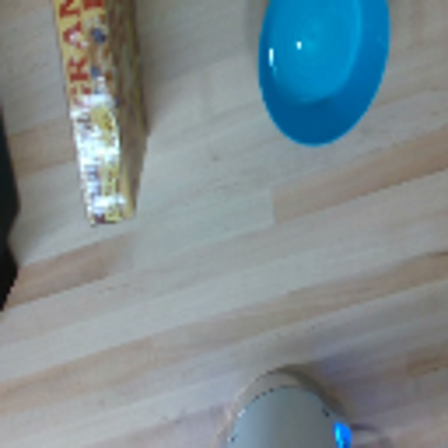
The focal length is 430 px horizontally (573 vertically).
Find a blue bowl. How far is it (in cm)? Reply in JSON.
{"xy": [323, 64], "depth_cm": 42.8}
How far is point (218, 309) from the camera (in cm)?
52.9
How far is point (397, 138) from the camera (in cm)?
45.9
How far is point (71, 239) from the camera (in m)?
0.486
